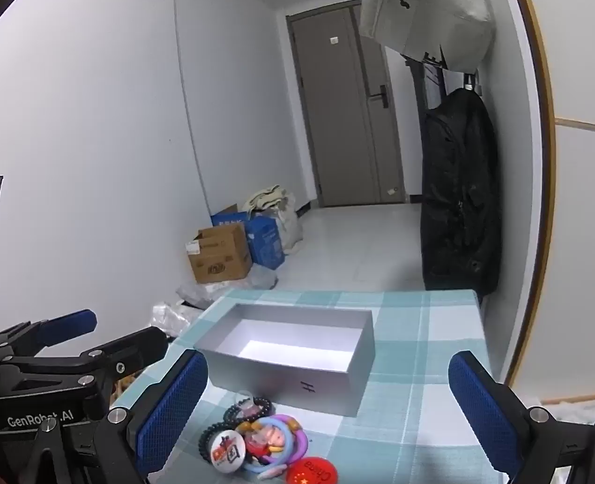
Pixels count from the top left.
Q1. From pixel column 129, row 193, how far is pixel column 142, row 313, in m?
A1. The Euclidean distance from pixel column 129, row 193 to pixel column 142, row 313 measures 0.513 meters.

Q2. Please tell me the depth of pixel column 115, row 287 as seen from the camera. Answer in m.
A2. The range from the camera to pixel column 115, row 287 is 0.999 meters.

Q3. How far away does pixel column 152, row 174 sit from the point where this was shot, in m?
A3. In camera coordinates, pixel column 152, row 174 has a depth of 1.184 meters.

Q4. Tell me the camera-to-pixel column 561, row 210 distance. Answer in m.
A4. Looking through the camera, pixel column 561, row 210 is about 0.268 meters away.

